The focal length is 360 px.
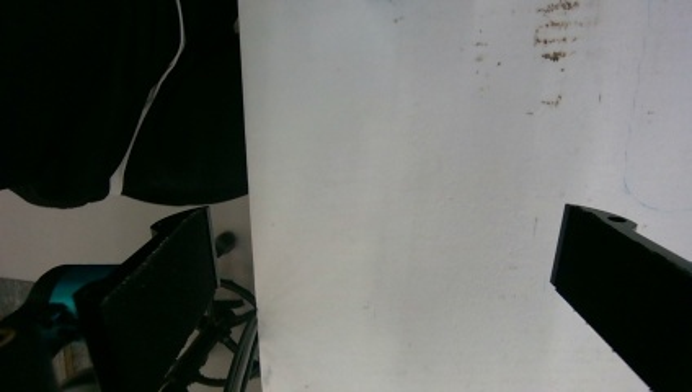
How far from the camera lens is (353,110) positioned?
0.279 m

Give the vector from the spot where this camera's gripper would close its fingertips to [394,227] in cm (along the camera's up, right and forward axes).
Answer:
(-1.8, 3.2, 18.4)

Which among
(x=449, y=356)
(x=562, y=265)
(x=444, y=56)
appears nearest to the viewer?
(x=562, y=265)

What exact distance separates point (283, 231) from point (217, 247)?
0.799 meters

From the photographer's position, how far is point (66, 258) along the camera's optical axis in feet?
3.568

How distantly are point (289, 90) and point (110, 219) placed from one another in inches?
40.02

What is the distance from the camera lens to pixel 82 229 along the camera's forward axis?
1.060 metres

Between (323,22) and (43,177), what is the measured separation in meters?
0.309

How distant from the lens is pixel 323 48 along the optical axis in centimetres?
27.2

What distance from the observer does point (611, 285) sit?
78 millimetres

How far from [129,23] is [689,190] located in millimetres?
489

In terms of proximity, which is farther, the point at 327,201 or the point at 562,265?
the point at 327,201

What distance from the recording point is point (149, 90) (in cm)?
35.9

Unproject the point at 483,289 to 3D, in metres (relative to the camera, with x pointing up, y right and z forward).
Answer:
(-0.079, 0.119, 0.301)

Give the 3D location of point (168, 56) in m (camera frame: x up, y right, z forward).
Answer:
(0.143, -0.179, 0.359)

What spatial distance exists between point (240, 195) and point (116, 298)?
388mm

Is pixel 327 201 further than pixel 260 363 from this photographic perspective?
No

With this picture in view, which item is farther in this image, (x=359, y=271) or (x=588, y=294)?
(x=359, y=271)

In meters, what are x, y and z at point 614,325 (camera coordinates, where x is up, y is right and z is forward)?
(-0.028, 0.060, 0.078)

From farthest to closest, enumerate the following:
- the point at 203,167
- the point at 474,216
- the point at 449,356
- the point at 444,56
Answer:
the point at 203,167 → the point at 449,356 → the point at 474,216 → the point at 444,56

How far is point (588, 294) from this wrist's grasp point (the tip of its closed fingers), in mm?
59

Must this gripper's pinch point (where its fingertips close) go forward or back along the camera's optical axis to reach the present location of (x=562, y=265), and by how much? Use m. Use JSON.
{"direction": "back", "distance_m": 0.018}

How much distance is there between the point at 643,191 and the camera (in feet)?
0.904

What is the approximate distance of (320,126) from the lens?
0.284 meters

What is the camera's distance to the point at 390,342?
318 millimetres

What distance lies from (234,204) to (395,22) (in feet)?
2.772

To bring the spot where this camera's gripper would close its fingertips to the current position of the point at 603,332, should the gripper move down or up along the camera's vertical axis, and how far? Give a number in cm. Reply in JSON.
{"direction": "down", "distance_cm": 2.3}
